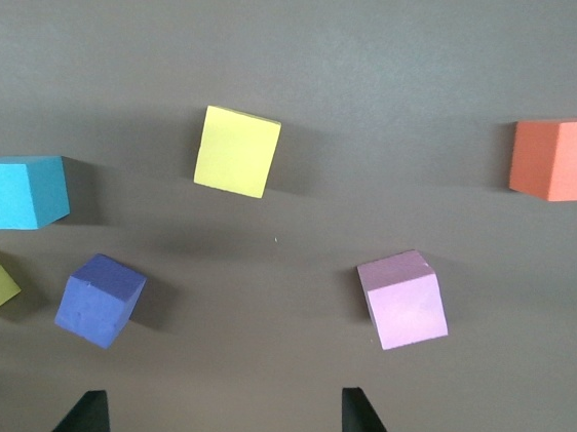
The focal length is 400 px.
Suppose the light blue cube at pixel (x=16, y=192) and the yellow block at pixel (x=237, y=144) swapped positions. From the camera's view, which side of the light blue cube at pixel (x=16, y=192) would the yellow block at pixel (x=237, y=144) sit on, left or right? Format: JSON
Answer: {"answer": "left"}
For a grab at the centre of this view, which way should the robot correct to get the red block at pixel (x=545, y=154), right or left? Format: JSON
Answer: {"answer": "right"}
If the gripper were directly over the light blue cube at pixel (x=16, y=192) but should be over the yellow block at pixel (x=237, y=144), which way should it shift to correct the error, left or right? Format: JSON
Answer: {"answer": "right"}
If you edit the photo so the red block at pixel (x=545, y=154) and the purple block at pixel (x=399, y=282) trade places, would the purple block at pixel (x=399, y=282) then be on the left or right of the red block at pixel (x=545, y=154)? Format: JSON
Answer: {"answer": "right"}
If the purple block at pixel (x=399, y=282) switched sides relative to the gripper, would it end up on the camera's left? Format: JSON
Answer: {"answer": "yes"}
